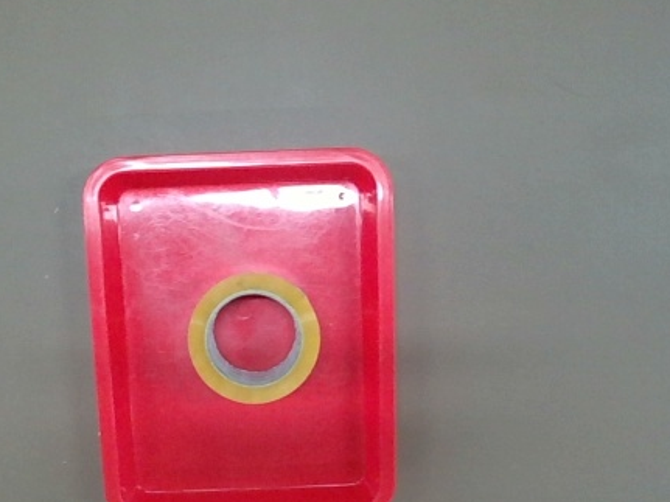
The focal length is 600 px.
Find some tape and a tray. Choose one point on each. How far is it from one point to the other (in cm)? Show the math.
Tape: at (255, 339), depth ≈ 55.7 cm
Tray: at (131, 465), depth ≈ 56.2 cm
Offset in the image plane ≈ 16.6 cm
Depth offset = 56.2 − 55.7 = 0.5 cm
Straight-line distance = √(offset in the image plane² + depth offset²) = √(16.6² + 0.5²) = 16.6 cm
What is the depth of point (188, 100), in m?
0.531
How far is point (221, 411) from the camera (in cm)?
56.5
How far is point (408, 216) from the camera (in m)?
0.543
